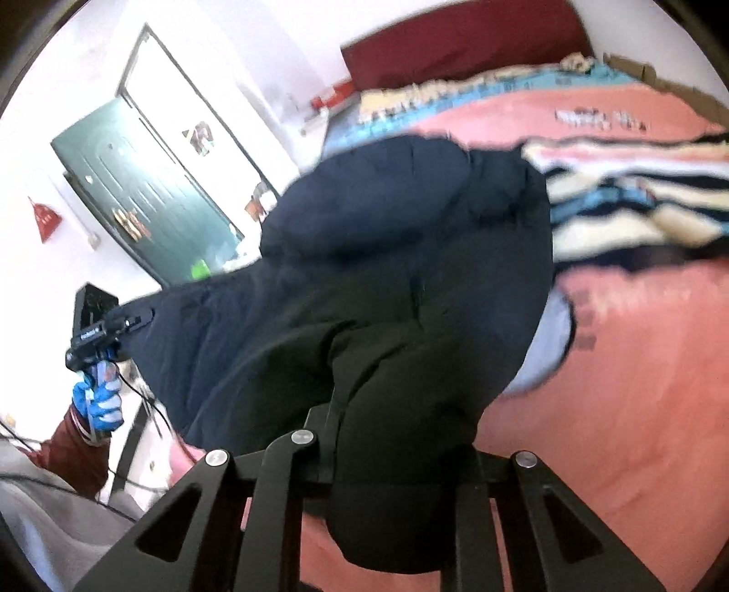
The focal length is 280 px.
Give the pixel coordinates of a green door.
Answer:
(136, 191)

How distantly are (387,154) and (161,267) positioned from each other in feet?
6.65

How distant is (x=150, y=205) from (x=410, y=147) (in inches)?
83.31

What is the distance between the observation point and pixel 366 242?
26.9 centimetres

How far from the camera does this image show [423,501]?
6.4 centimetres

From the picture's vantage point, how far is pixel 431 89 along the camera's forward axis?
1149 mm

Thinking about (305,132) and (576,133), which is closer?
(576,133)

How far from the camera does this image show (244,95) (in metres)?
1.08

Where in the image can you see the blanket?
(638, 364)

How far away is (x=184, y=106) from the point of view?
62.38 inches

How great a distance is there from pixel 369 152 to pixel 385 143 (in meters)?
0.03

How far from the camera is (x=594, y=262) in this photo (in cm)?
18.7

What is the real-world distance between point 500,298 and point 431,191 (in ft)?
0.50

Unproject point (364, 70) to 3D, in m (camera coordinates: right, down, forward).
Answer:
(-0.043, -1.503, 1.276)

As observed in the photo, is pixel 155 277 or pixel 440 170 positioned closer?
pixel 440 170

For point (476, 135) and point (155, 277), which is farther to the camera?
point (155, 277)

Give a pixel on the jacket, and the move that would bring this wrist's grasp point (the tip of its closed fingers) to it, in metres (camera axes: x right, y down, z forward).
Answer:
(387, 273), offset (0.014, -0.070, 0.121)

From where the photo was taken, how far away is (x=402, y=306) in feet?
0.68

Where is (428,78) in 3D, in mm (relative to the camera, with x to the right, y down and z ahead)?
(332, -1346, 1188)

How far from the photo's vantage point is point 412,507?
0.207 feet
